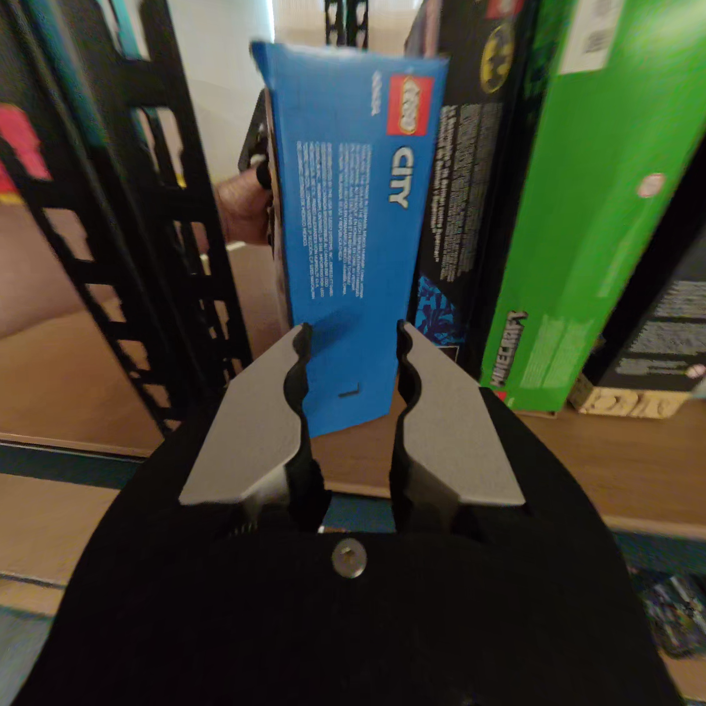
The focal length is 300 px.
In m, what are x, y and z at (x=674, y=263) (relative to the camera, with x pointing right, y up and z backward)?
(0.197, 0.055, -0.182)

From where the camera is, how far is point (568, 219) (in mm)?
164

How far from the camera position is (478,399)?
88 mm

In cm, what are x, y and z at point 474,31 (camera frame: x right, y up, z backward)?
(5.9, 15.8, -14.5)

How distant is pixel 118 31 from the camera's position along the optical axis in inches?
3.13

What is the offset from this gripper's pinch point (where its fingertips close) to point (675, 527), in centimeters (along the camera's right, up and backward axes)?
(20.5, -12.6, -3.6)

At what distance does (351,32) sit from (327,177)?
576 mm

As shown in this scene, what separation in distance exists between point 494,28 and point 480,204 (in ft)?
0.260

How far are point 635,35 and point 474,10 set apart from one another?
0.228 ft

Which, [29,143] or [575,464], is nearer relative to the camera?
[29,143]

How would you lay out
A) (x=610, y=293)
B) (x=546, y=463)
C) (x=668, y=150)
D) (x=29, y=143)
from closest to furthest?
1. (x=546, y=463)
2. (x=29, y=143)
3. (x=668, y=150)
4. (x=610, y=293)

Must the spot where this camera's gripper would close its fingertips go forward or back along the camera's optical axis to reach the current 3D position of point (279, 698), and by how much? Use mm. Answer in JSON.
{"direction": "back", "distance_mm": 116}

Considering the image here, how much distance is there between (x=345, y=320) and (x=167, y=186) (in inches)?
4.09

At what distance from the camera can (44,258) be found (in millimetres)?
251

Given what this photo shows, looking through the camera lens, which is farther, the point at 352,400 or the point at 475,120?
the point at 352,400

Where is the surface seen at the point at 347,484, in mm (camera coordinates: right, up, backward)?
(-4, -91, -206)

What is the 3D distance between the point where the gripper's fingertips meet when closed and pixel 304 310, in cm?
3.2

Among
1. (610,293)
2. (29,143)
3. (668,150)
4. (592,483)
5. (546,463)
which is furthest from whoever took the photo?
(592,483)

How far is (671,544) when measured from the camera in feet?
0.652

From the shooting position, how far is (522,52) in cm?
14.8

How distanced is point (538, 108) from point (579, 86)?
16mm

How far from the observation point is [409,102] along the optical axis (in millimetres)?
126

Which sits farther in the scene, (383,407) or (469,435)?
(383,407)

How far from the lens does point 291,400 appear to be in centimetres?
9.3

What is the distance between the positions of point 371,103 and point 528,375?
8.10 inches

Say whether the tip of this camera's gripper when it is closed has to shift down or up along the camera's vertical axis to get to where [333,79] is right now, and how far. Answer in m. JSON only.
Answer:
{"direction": "up", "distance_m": 0.090}

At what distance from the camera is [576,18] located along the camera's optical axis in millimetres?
122
